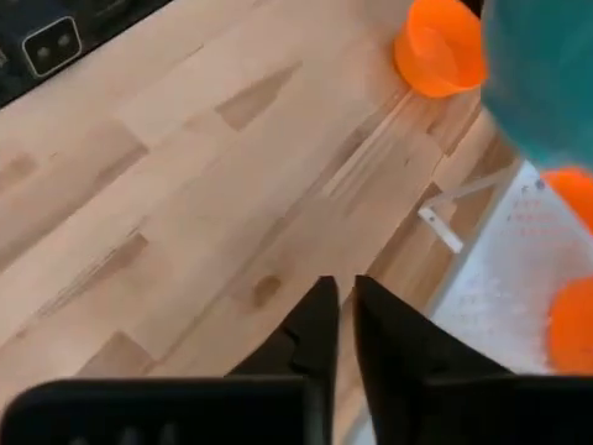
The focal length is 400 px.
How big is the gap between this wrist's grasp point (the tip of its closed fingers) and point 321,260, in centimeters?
27.8

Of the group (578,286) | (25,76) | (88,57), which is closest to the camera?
(578,286)

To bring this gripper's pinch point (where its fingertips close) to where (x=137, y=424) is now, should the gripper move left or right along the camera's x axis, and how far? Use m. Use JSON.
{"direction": "left", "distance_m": 0.029}

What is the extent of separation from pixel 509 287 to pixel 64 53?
1.287 feet

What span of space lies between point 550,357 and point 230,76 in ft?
1.215

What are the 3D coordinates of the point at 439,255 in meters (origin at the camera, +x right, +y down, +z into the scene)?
(0.159, 0.037, 0.435)

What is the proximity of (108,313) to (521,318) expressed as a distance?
0.314 metres

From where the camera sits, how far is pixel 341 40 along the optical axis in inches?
18.08

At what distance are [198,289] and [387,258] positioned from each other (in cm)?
19.2

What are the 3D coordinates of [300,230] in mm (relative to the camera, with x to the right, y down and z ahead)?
(5, 8, 386)

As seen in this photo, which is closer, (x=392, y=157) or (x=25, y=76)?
(x=25, y=76)

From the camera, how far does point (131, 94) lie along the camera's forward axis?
0.361 metres

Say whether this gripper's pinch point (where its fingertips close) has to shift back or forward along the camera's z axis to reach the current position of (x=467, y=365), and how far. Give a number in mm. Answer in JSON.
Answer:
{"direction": "back", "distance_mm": 50}

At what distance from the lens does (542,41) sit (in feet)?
0.362

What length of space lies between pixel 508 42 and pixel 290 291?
0.286 metres

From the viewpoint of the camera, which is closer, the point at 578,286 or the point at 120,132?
the point at 578,286

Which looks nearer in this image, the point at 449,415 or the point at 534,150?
the point at 449,415

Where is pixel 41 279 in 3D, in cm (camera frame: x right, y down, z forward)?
(-19.4, 4.4, 30.6)

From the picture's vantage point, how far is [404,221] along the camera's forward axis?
1.405 ft

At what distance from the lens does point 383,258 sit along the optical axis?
0.409m

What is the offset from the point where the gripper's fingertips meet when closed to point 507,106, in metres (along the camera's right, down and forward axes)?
(0.056, -0.058, 0.021)

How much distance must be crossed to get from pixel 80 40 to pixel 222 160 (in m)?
0.151

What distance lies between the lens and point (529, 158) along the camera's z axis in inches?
5.46

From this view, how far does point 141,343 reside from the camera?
0.318m

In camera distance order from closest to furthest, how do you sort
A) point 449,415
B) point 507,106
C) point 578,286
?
point 449,415, point 507,106, point 578,286

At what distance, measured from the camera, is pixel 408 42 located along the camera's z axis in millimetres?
439

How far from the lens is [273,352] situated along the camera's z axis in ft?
0.209
